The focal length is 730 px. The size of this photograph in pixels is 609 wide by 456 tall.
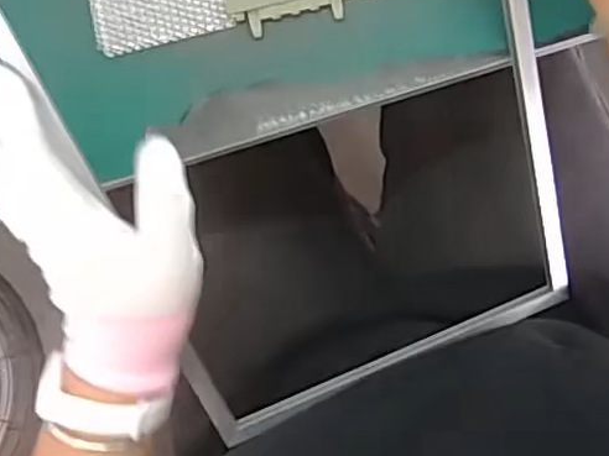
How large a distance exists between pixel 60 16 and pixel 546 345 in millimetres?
375

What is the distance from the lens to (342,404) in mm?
339

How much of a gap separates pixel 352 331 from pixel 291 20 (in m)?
0.239

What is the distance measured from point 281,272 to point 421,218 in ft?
0.394

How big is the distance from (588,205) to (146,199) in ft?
1.105

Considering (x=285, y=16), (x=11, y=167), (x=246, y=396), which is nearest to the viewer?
(x=11, y=167)

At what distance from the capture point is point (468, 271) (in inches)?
22.71

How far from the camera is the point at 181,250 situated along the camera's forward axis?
367 mm

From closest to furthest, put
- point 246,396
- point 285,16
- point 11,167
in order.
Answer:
1. point 11,167
2. point 285,16
3. point 246,396

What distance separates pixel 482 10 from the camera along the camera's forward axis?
42.9 centimetres

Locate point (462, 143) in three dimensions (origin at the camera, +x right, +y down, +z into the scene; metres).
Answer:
(0.124, -0.066, 0.565)

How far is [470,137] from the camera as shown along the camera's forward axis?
0.562 m

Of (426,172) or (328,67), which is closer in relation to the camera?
(328,67)

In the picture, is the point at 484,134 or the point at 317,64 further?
the point at 484,134

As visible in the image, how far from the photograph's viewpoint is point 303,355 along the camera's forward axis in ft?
1.809

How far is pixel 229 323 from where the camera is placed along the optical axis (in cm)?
55.8

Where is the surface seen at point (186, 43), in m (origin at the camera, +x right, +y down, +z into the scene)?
(-0.074, -0.116, 0.454)

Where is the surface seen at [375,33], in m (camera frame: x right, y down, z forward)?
(0.044, -0.121, 0.445)

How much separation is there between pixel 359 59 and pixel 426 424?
9.01 inches

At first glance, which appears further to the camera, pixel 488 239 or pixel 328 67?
pixel 488 239

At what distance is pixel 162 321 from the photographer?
381mm

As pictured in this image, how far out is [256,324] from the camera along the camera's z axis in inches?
22.03

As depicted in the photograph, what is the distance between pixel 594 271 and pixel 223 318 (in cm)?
27.2
